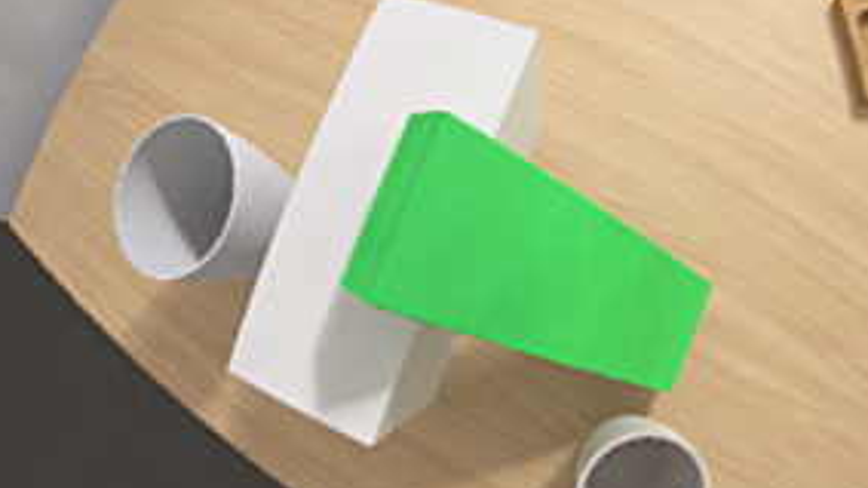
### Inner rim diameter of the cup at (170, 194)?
0.058 m

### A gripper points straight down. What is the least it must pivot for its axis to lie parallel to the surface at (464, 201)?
43 degrees

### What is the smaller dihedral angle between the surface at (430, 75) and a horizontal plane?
0 degrees

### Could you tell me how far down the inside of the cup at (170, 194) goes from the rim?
0.086 m

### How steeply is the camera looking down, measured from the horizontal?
76 degrees

